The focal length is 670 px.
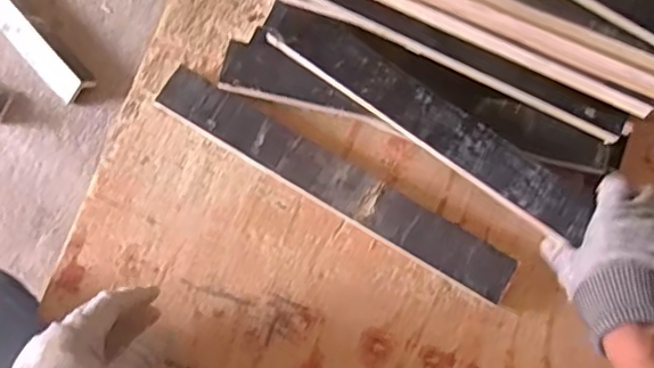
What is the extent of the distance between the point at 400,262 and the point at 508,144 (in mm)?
151

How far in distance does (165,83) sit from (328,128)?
0.553ft

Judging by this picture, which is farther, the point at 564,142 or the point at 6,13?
the point at 6,13

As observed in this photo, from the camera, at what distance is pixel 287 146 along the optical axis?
642 millimetres

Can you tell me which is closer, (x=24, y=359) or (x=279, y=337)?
(x=24, y=359)

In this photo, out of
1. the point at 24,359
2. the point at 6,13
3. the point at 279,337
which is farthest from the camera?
the point at 6,13

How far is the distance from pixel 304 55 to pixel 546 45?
0.219m

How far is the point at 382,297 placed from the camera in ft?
2.042

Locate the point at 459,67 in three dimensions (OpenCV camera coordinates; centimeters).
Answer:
(12.4, -10.9, 62.2)

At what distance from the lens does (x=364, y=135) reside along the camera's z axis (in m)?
0.660

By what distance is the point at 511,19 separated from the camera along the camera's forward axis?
22.68 inches

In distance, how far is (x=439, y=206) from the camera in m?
0.647

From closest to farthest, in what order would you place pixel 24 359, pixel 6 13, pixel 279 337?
pixel 24 359
pixel 279 337
pixel 6 13

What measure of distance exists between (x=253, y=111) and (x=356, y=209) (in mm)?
137

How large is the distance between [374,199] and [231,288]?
157mm

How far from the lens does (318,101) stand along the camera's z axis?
0.645 metres

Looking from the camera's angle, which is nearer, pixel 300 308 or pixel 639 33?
pixel 639 33

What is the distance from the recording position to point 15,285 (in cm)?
59.9

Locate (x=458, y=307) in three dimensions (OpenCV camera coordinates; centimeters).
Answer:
(12.4, 11.6, 62.5)

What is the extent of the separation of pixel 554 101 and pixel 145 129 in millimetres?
390

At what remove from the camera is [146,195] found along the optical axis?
25.36 inches

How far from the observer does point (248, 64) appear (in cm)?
65.3

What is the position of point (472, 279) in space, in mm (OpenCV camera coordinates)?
(135, 89, 615)
